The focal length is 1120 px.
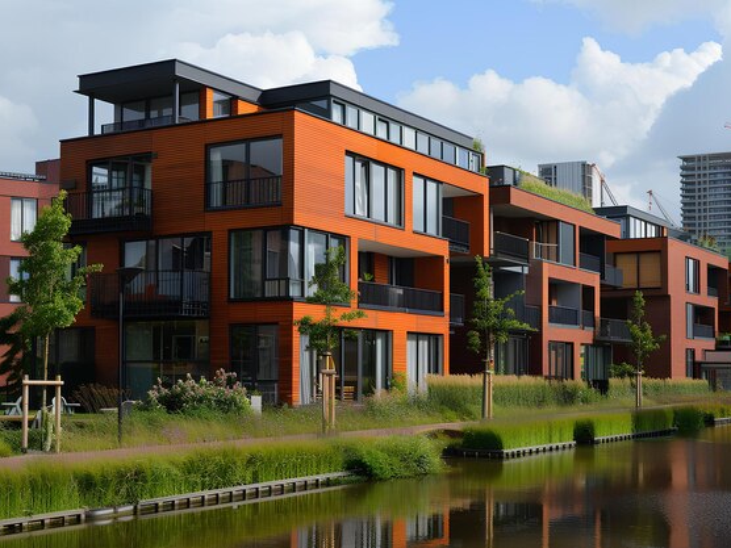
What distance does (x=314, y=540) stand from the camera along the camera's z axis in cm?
1586

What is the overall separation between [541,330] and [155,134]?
22.2m

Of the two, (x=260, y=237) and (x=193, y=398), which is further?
(x=260, y=237)

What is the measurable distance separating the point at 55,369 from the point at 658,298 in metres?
40.2

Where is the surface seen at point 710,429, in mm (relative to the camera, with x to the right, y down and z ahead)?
(13325, 5990, 43235)

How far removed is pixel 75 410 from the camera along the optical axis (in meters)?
36.5

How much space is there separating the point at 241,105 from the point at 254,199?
22.0ft

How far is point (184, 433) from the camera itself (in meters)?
23.1

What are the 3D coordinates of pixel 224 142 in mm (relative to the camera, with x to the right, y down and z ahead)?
(-4540, -4224, 35880)

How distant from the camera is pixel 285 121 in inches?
1371

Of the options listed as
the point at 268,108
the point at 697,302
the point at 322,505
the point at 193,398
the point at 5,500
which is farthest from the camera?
the point at 697,302

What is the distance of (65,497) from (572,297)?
42.8 m

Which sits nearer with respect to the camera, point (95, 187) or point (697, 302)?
point (95, 187)

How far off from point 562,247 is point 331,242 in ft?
72.9

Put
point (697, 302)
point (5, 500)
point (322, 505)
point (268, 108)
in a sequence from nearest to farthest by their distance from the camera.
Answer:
point (5, 500), point (322, 505), point (268, 108), point (697, 302)

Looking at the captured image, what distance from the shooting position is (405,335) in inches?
1565

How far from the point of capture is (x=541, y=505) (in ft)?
64.7

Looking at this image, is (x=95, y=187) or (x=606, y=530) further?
(x=95, y=187)

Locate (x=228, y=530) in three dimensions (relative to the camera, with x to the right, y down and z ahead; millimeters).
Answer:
(-2047, 3820, 16645)

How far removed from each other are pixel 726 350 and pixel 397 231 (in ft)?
141

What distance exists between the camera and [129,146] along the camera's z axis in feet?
125

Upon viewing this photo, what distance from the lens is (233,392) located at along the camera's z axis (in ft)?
96.8

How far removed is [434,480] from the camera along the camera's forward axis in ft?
76.0
